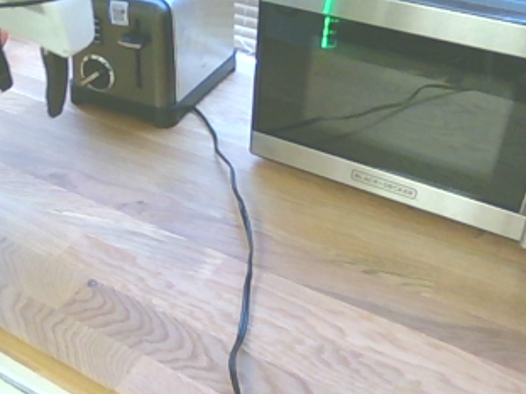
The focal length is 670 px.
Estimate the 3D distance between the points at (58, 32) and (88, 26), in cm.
3.0
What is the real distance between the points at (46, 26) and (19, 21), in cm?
4.1
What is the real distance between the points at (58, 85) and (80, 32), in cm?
8.9
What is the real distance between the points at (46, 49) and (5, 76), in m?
0.116
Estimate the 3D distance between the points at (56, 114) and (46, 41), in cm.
10.1
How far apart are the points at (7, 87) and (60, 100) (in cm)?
9.2
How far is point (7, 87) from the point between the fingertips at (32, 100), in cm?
4.0
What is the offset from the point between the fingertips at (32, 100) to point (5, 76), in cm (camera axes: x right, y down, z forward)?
-3.3, -2.8, 0.8
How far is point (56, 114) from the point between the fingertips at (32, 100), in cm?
4.9
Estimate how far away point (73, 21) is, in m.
0.631
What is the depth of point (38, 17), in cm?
65.3
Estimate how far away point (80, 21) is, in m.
0.638
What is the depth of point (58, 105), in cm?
72.9
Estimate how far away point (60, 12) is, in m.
0.620
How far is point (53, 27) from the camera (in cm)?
64.5
